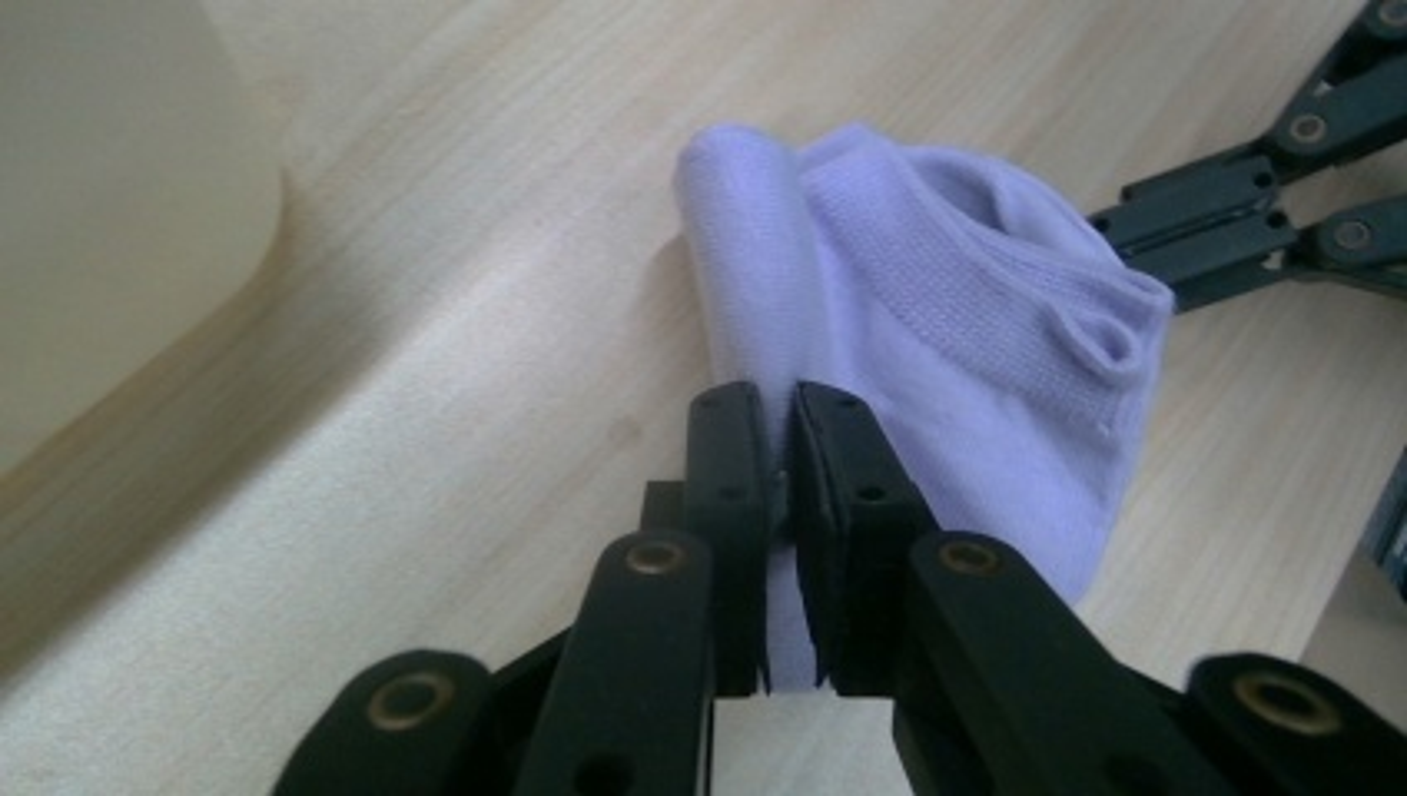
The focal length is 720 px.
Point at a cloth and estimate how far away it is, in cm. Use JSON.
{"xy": [917, 283], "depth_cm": 11.8}
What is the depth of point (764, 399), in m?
0.10
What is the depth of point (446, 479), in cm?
12.6
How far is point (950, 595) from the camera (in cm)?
6.3
